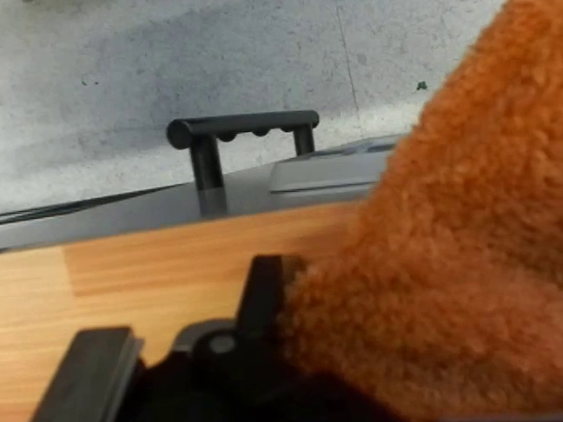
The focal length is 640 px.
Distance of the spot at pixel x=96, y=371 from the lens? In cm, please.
10.6
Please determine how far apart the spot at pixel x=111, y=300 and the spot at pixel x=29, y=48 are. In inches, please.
31.4
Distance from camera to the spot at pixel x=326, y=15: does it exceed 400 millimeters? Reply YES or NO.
YES
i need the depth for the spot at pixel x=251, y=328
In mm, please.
123
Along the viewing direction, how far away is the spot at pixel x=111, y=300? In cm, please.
18.8
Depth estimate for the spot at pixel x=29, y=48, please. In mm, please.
892
